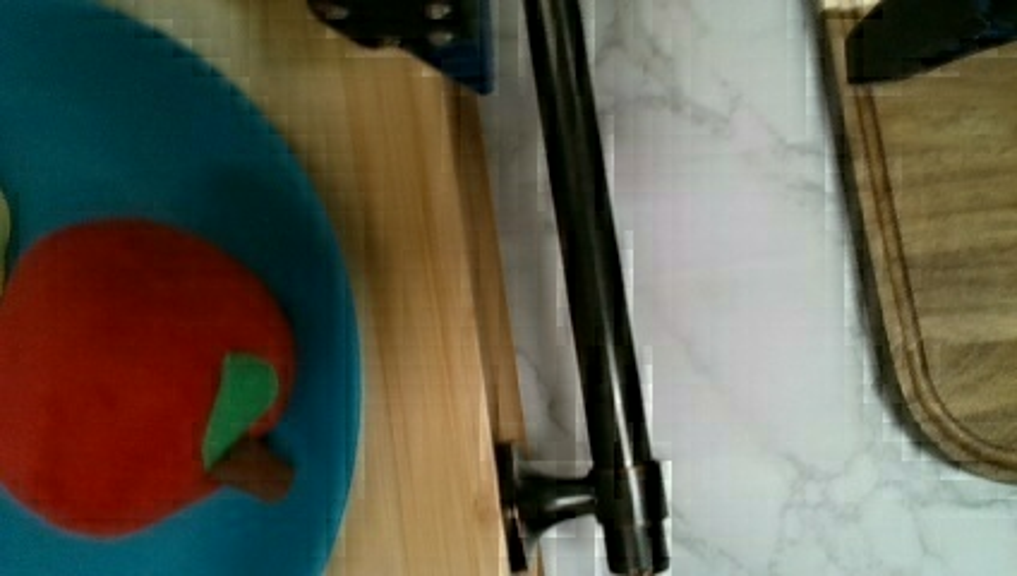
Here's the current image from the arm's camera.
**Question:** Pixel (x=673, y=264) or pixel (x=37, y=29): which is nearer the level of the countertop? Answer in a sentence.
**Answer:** Of pixel (x=673, y=264) and pixel (x=37, y=29), pixel (x=673, y=264) is lower.

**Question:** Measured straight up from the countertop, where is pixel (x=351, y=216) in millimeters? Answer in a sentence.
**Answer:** Pixel (x=351, y=216) is 132 mm above the countertop.

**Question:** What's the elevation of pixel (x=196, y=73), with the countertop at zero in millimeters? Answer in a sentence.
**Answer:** Pixel (x=196, y=73) is 152 mm above the countertop.

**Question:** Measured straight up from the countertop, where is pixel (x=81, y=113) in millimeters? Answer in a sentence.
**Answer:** Relative to the countertop, the height of pixel (x=81, y=113) is 143 mm.

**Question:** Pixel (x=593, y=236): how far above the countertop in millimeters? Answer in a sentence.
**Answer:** Pixel (x=593, y=236) is 90 mm above the countertop.

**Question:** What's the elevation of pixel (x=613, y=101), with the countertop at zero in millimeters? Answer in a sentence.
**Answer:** Measured up from the countertop, pixel (x=613, y=101) is at 0 mm.

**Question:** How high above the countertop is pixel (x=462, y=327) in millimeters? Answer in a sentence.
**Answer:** Relative to the countertop, the height of pixel (x=462, y=327) is 131 mm.

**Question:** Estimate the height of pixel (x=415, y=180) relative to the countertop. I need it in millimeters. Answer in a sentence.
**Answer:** Relative to the countertop, the height of pixel (x=415, y=180) is 132 mm.

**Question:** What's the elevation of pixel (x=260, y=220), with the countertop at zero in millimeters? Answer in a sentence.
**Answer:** Pixel (x=260, y=220) is 149 mm above the countertop.

